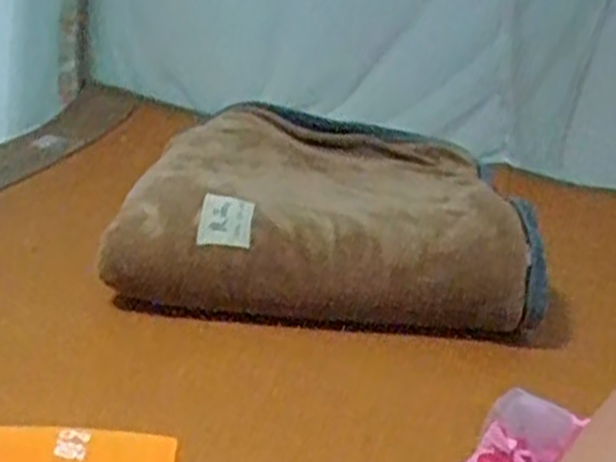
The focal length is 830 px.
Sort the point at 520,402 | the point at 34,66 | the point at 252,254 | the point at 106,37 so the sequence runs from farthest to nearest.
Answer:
the point at 106,37
the point at 34,66
the point at 252,254
the point at 520,402

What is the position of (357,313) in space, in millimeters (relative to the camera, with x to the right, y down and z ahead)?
(64, 106, 1071)

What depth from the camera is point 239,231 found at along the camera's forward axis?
3.386ft

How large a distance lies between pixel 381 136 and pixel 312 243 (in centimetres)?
31.1

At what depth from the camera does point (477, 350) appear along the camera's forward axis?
109.6 cm

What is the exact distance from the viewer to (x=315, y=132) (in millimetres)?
1293

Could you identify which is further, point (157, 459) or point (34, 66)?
point (34, 66)

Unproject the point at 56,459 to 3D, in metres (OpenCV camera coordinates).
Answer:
(-0.198, 0.180, 0.662)

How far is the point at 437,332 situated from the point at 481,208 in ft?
0.577

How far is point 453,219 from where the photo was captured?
43.33 inches

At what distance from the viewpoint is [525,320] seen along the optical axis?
1.091 meters

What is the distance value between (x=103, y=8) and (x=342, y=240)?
1218 mm

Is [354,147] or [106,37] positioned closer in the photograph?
[354,147]

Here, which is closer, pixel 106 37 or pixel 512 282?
pixel 512 282

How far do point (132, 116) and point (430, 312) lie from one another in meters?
0.858

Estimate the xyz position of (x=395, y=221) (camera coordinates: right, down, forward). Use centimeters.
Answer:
(11.4, -1.2, 108.7)

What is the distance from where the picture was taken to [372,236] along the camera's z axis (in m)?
1.085

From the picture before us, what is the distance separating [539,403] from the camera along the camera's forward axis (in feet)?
2.237

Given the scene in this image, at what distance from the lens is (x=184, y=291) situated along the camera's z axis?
1051 mm

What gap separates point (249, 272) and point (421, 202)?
25.1 centimetres

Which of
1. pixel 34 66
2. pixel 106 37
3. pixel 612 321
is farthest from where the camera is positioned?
pixel 106 37

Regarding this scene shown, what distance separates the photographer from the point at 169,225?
1.055 m

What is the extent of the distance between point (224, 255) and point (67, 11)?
0.909 metres
